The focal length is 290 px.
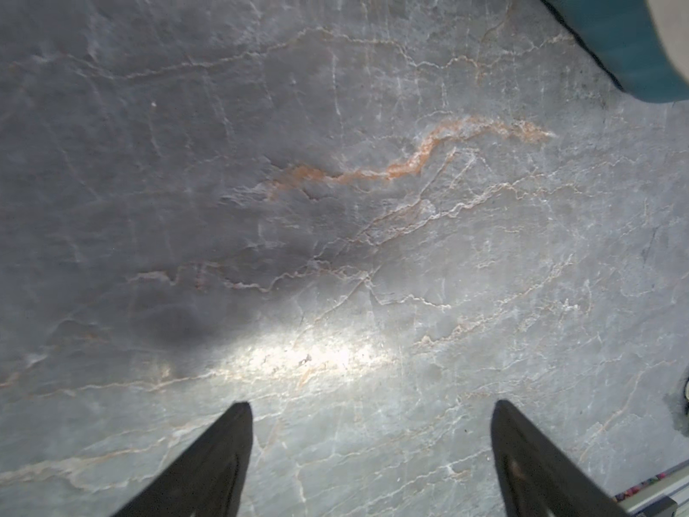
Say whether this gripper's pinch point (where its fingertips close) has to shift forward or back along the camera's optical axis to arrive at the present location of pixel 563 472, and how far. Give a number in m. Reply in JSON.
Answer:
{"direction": "back", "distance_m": 0.033}

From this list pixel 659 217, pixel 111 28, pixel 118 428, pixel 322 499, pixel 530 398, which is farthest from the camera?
pixel 659 217

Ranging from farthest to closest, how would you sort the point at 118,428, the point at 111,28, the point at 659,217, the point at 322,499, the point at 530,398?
the point at 659,217, the point at 530,398, the point at 322,499, the point at 118,428, the point at 111,28

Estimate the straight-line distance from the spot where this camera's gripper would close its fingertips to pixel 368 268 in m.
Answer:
0.065

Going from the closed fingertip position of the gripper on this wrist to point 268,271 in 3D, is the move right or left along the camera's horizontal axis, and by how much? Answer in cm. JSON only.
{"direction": "left", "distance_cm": 3.8}

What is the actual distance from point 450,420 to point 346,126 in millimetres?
174

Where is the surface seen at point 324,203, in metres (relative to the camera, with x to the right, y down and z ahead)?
(-0.008, -0.023, 0.130)

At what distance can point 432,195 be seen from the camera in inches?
5.85

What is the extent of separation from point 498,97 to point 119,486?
9.55 inches

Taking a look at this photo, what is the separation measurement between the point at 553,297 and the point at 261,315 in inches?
7.79

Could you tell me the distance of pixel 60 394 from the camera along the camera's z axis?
0.359 feet

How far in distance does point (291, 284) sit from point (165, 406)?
6.7cm

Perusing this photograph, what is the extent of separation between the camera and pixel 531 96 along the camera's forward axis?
0.526 ft

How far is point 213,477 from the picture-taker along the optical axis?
0.077 m

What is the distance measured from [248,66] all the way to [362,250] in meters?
0.084

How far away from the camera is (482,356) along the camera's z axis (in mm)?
183

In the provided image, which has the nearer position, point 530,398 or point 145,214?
point 145,214

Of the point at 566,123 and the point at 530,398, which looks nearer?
the point at 566,123

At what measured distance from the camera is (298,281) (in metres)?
0.132

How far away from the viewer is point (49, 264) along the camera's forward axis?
10.2 cm

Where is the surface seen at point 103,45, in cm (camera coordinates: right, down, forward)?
(-7.6, -6.4, 9.6)

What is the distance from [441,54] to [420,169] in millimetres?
52

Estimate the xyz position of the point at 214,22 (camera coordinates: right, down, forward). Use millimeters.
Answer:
(-46, -79, 105)

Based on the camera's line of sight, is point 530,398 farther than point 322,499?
Yes

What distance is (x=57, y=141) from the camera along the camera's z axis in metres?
0.097

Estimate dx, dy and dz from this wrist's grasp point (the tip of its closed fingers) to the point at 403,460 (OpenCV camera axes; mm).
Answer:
(30, 64, 78)

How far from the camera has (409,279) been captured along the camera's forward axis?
15.2 centimetres
